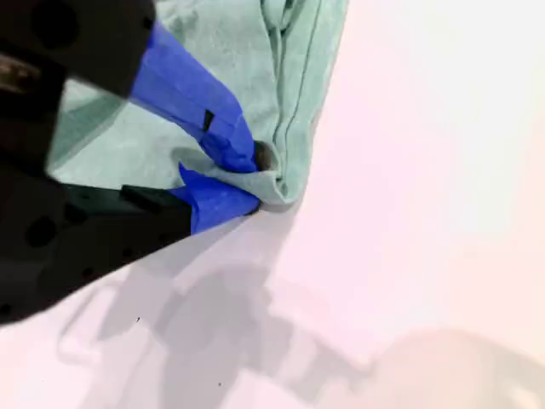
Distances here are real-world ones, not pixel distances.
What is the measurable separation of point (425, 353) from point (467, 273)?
0.094 ft

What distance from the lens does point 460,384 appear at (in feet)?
0.34

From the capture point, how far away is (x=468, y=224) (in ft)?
0.37

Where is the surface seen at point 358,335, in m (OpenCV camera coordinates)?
(0.021, 0.048, 0.117)

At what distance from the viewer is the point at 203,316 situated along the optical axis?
14.5cm

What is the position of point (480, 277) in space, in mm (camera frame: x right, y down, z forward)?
(54, 25, 107)

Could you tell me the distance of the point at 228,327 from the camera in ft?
0.46

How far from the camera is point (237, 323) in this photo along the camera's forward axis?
0.14 meters

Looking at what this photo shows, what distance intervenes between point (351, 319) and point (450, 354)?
2.9 cm

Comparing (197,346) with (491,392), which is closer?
(491,392)

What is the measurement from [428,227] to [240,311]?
0.07m

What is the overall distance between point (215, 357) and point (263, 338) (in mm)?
21

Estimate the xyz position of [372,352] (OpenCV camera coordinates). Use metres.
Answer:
(0.025, 0.053, 0.116)

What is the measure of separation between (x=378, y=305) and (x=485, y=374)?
3.3cm

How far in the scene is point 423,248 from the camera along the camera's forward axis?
11.6 centimetres

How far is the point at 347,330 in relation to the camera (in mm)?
118

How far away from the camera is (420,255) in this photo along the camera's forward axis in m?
0.12

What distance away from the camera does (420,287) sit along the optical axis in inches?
4.48
